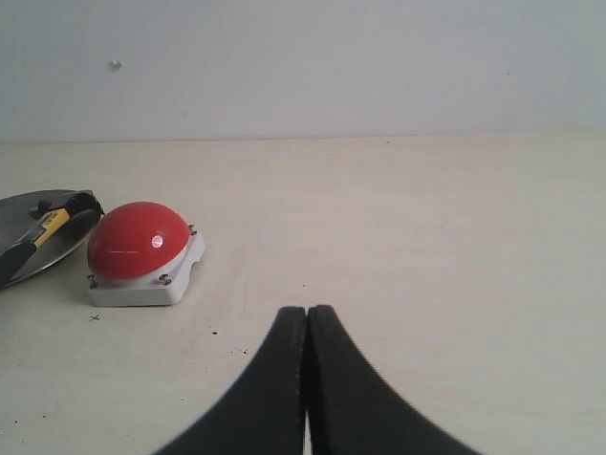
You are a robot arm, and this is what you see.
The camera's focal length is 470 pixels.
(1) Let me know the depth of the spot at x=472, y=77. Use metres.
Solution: It's 0.593 metres away.
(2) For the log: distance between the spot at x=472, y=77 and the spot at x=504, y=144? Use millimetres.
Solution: ~94 millimetres
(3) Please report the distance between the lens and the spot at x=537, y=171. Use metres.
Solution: Roughly 0.539 metres.
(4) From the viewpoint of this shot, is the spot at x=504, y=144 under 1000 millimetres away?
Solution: Yes
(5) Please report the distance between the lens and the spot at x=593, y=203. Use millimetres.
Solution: 477 millimetres from the camera.
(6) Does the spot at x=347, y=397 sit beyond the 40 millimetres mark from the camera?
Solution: Yes
